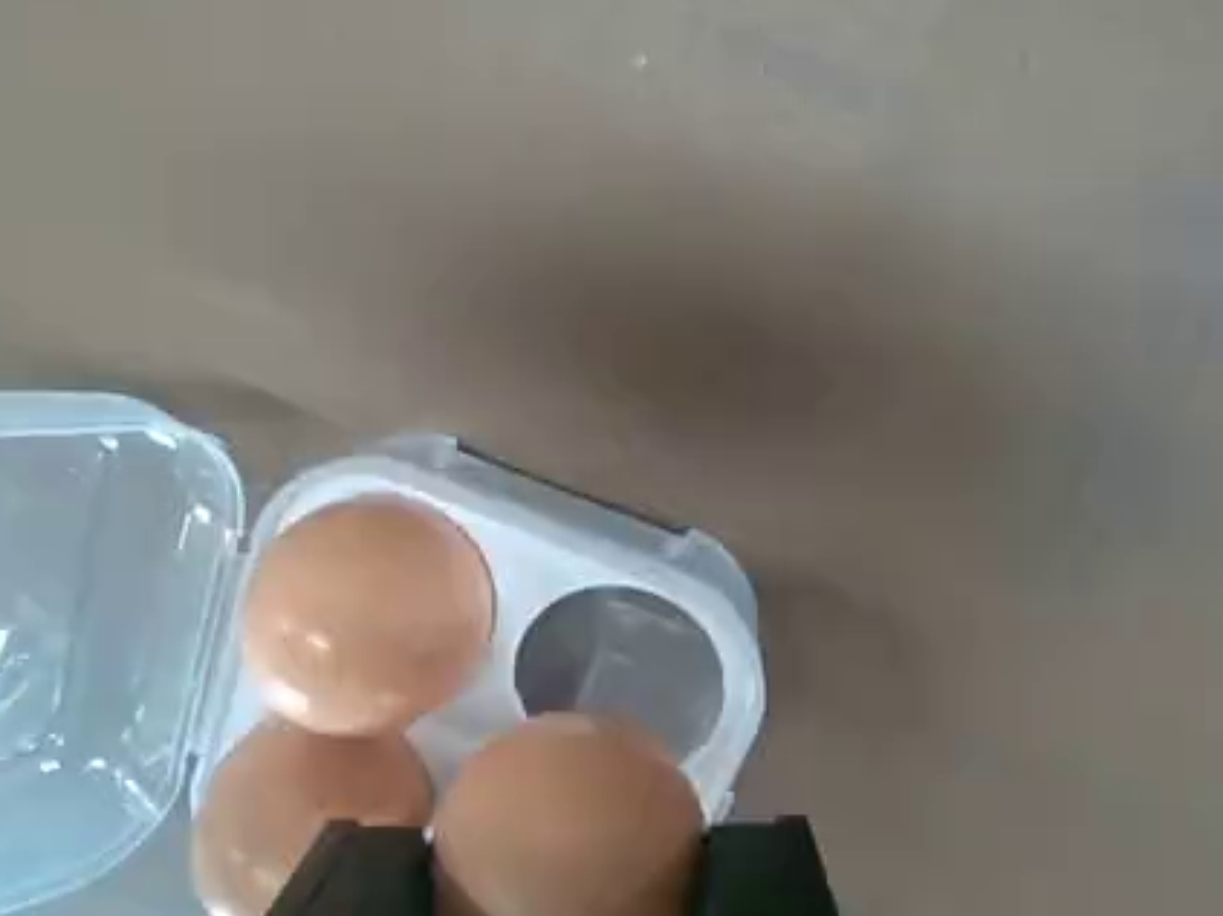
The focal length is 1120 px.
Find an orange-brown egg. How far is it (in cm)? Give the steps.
Pixel: (287, 778)
Edge pixels: (192, 868), (400, 738)
Size in the image = √((400 - 192)² + (868 - 738)²) = 245 px
Real size ≈ 4.5 cm
Distance = focal length × real size / size in the image = 1120 × 4.5 / 245 = 20.6 cm
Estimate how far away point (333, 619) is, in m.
0.187
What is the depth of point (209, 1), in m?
0.217
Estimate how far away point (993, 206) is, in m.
0.210
